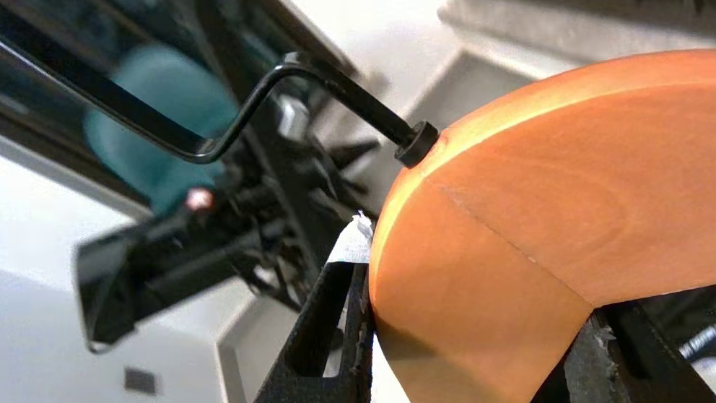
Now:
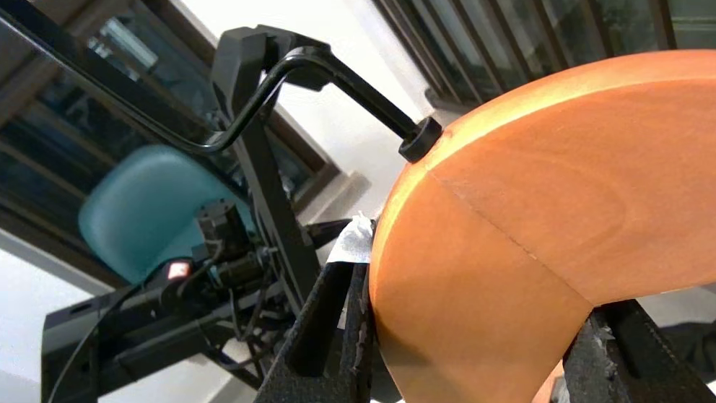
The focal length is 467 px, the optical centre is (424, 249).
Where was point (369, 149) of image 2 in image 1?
[386, 42]
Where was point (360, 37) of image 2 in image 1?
out of view
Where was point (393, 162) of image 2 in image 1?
[414, 57]
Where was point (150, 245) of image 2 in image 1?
[159, 155]
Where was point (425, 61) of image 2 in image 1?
out of view
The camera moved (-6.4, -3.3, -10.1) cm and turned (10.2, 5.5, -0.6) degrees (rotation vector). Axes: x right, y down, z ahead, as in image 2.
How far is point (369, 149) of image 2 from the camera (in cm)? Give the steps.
In image 1: (386, 42)
Lens distortion: small
With the camera's turn undone = (386, 42) rotated by (-10.2, -5.5, 0.6) degrees = (346, 133)
Parallax in x = 346 - 369 = -23 px
Pixels from centre = 346 - 424 = -78 px
Depth = (focal length · move right - pixels from centre · move ahead) / parallax = (467 · (-6.4) - (-78) · (-10.1)) / (-23) = (-2988.8 - 787.8) / (-23) = -3776.6 / (-23) = 164.2 cm
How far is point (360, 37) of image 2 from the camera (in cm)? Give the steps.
In image 1: out of view, so can't triangulate
Estimated depth ≈ 141.1 cm
